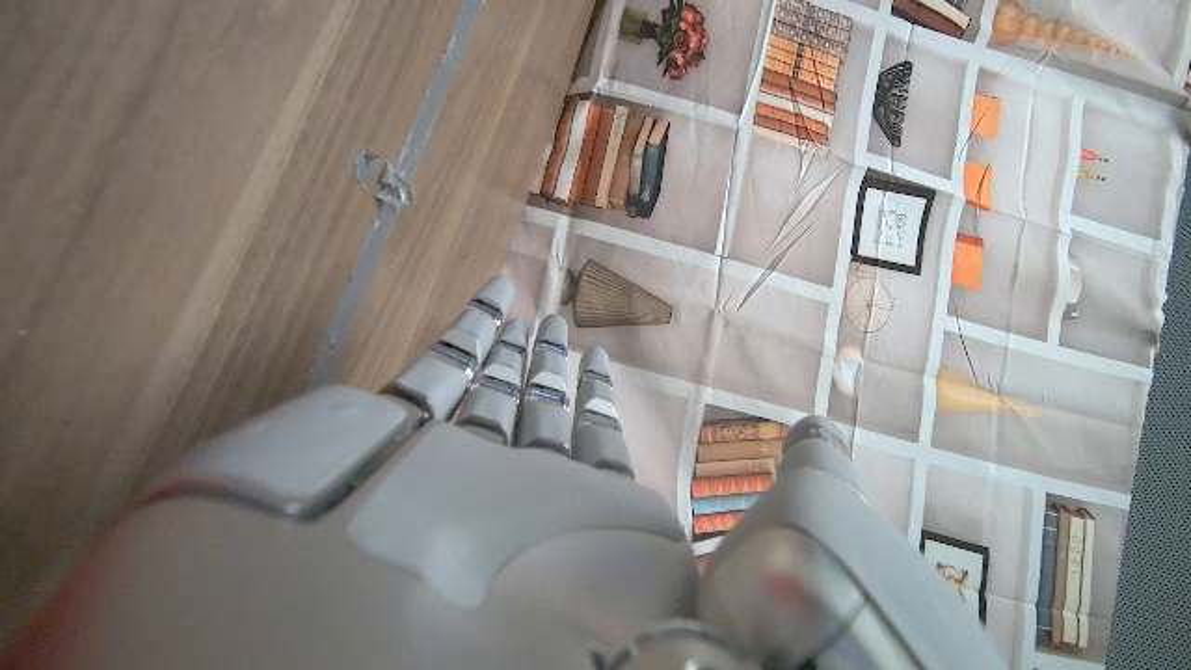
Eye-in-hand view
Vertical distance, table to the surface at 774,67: 0.243 meters.
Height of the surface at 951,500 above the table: 0.610 meters.
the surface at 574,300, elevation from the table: 0.092 meters.
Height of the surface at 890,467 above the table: 0.523 meters.
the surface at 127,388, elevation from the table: 0.000 meters.
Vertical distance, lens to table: 0.126 meters.
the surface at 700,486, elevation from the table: 0.302 meters.
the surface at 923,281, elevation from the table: 0.506 meters.
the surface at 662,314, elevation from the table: 0.198 meters.
